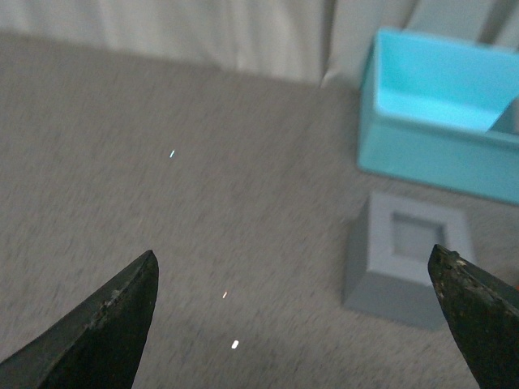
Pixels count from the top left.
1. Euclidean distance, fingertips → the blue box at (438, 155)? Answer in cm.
roughly 36.4 cm
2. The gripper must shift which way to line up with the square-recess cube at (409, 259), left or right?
right
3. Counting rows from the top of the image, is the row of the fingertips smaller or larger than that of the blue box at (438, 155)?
larger
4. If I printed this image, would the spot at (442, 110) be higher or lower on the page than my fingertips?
higher
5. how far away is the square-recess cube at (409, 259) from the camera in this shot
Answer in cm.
roughly 27.9 cm
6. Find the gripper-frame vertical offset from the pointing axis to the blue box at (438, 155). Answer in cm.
8.2 cm down
